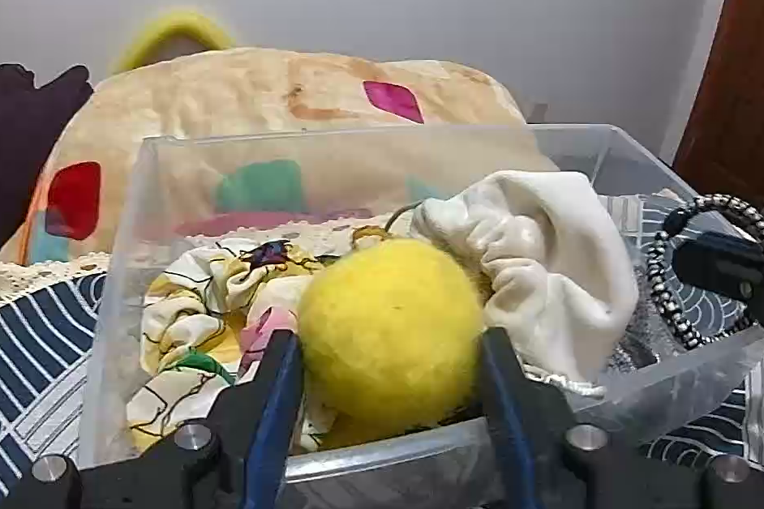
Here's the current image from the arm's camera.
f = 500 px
measured depth of the yellow felt ball at (389, 321) (cm) ... 10.8
distance from the white cloth at (542, 237) to the yellow felt ball at (389, 321) (cm) ... 6.4
the yellow felt ball at (389, 321) width (cm) ... 4.3
depth reading for the white cloth at (542, 237) (cm) ... 14.9
